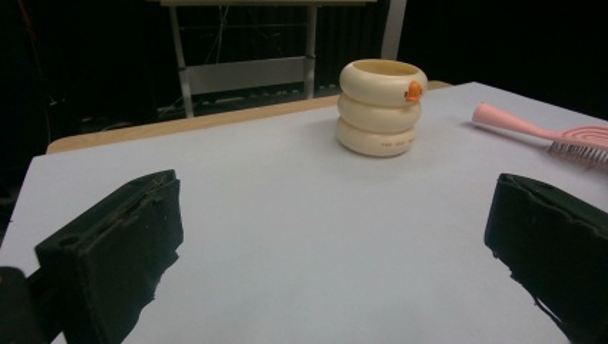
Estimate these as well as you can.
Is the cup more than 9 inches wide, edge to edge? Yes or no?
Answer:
No.
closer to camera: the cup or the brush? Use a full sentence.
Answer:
Looking at the cup and the brush, the camera sits closer to the cup.
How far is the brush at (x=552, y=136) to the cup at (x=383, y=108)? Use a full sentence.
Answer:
distance from the brush to the cup is roughly 9.6 inches
